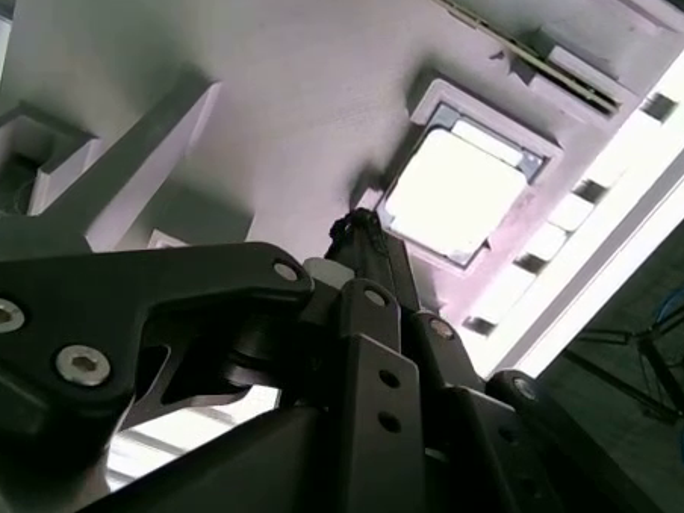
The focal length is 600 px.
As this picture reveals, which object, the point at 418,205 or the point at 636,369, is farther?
the point at 636,369

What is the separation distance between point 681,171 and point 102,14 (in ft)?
0.765

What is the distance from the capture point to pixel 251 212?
0.256 meters

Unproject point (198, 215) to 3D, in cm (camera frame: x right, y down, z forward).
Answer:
(-5.8, -1.6, 24.2)

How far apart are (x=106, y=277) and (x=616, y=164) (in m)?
0.219

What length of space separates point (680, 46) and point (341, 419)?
208mm

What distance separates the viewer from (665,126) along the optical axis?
23.9cm

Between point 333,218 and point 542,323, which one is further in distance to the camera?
point 542,323

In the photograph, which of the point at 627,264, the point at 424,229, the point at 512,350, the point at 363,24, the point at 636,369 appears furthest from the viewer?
the point at 636,369

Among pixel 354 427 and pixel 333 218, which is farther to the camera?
pixel 333 218

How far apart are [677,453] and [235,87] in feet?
5.361

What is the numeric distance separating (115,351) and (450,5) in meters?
0.170

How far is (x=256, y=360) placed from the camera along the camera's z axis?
0.114m

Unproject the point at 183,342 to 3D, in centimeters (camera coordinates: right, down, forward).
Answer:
(-2.7, 1.5, 10.1)

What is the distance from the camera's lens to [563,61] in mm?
200

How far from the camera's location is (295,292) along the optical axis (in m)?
0.112

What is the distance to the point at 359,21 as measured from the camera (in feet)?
0.716

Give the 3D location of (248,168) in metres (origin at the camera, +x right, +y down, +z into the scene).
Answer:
(-0.038, -0.036, 0.247)

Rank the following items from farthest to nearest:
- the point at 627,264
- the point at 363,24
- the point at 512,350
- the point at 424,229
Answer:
the point at 512,350, the point at 627,264, the point at 424,229, the point at 363,24

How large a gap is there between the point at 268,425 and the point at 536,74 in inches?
6.45

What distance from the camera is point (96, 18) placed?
0.221m

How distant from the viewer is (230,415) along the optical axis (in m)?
0.328

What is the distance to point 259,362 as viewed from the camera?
0.114 meters
